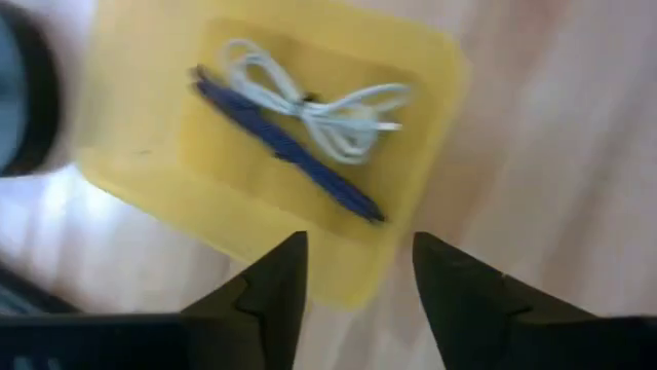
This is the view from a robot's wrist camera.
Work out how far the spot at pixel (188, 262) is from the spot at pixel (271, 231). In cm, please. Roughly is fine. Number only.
8

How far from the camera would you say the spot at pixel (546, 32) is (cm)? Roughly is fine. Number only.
17

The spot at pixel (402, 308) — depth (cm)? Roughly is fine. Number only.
21

